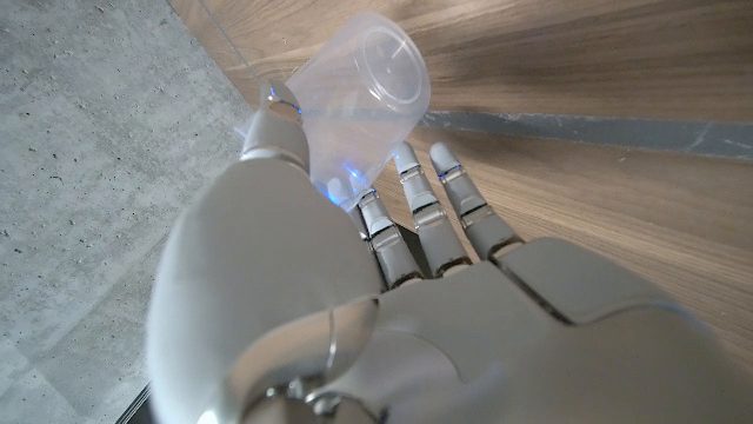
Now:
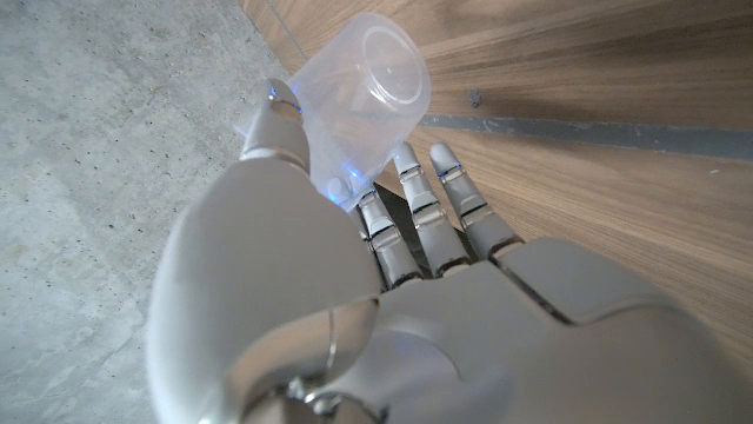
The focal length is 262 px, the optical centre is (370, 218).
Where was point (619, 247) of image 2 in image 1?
[546, 236]
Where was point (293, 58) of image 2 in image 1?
[220, 45]
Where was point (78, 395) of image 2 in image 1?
out of view
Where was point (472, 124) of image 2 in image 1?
hidden
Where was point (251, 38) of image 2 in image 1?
[167, 20]
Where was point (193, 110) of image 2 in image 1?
[92, 100]
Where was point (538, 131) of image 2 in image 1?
[472, 124]
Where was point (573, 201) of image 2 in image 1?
[506, 194]
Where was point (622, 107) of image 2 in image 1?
[546, 98]
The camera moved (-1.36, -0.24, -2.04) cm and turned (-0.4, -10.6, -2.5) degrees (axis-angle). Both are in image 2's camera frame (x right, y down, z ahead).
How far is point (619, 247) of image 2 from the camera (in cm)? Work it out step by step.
Same point in image 1: (546, 236)
Lens distortion: small
With the camera's turn undone = (546, 236) rotated by (0.4, 10.6, 2.5) degrees = (626, 247)
Disparity in x = 626 - 619 = 7 px, too small to triangulate
Depth ≈ 24.7 cm
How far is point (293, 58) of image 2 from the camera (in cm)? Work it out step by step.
Same point in image 1: (220, 45)
Lens distortion: small, but non-square pixels can throw off triangulation
Depth ≈ 60.1 cm
